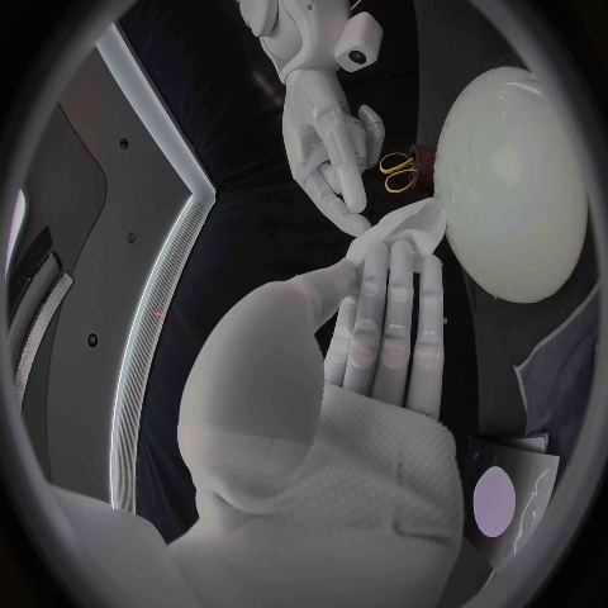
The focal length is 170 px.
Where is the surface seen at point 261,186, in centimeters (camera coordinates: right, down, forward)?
(-33.6, -71.9, 116.1)

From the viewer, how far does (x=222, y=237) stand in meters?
1.116

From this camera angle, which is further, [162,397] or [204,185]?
[204,185]

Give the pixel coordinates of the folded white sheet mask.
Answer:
(408, 228)

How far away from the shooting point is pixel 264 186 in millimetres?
1150

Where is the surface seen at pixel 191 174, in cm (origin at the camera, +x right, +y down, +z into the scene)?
(-98.2, -90.8, 112.8)

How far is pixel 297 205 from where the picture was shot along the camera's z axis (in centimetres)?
94.7

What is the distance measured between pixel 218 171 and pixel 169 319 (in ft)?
3.487

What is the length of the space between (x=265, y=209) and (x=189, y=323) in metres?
0.769

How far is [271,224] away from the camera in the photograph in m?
0.965

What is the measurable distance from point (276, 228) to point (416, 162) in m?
0.779

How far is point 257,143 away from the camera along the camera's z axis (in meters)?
0.960

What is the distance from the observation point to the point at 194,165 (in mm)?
1119

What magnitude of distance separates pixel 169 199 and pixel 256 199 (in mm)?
763

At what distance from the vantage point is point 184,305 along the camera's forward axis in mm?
1039

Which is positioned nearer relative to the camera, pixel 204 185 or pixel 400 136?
pixel 400 136

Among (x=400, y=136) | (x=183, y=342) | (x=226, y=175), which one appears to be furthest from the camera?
(x=226, y=175)

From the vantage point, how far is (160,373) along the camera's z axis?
3.062 feet
